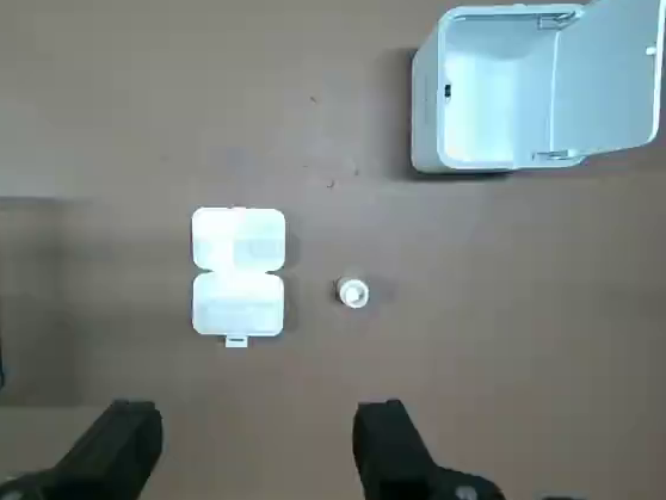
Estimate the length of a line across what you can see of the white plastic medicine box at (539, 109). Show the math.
True size ≈ 15.1 cm
Edges: (534, 5), (543, 167)
Size in pixels = √((543 - 534)² + (167 - 5)²) = 162 px
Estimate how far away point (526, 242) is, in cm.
57.1
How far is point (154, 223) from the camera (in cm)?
56.5
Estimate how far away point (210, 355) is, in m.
0.59
